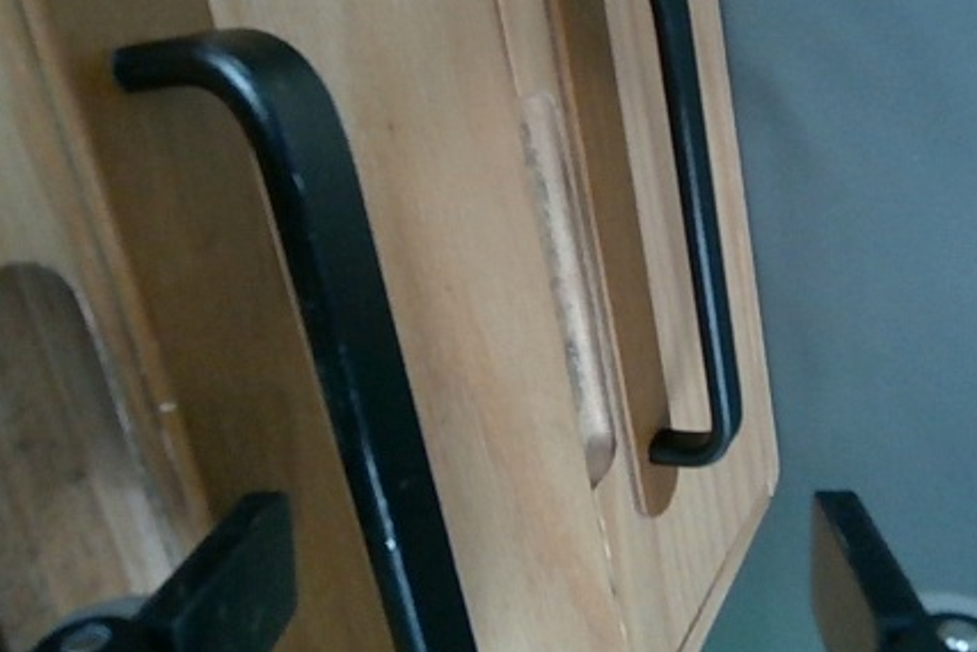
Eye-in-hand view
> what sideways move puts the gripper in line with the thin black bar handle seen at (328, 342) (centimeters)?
Roughly 3.0 cm to the left for the thin black bar handle seen at (328, 342).
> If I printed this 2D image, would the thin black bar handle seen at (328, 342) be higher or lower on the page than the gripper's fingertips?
In the 2D image, the thin black bar handle seen at (328, 342) appears higher than the gripper's fingertips.
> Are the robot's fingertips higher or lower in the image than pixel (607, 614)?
The robot's fingertips are higher in the image.
